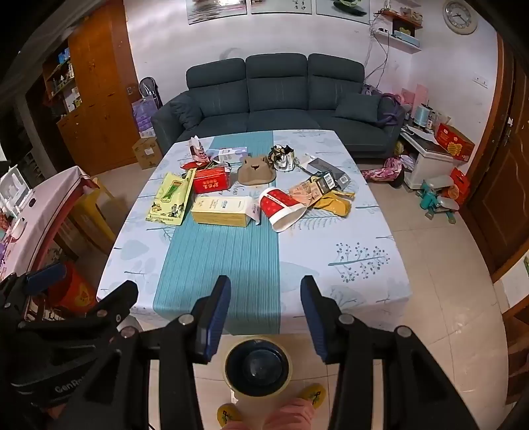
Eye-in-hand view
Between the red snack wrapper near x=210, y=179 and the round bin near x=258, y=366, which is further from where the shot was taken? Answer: The round bin
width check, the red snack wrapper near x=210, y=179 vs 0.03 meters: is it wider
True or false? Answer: True
